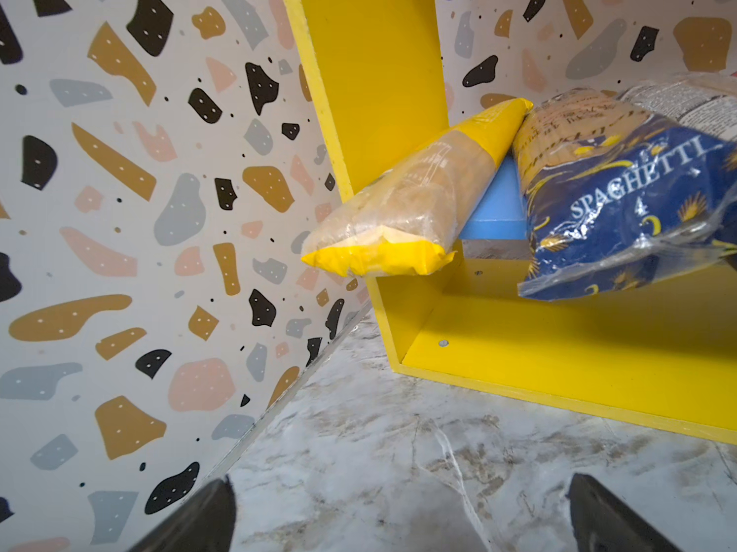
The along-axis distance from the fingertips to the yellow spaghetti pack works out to 9 cm.
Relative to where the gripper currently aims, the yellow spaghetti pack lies 0 cm left and 5 cm up.
